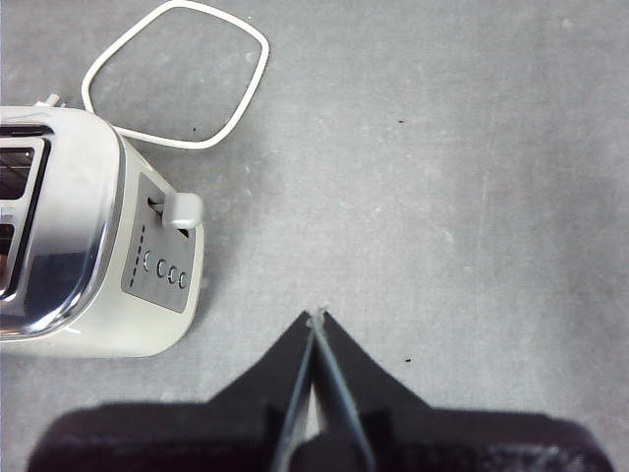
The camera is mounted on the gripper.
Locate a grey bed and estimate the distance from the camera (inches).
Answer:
I don't see any grey bed in this image.
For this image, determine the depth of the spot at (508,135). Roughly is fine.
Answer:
18 inches
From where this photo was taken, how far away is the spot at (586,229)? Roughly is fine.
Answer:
17 inches
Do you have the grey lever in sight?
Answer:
yes
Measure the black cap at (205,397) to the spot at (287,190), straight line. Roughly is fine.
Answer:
This photo doesn't show any black cap.
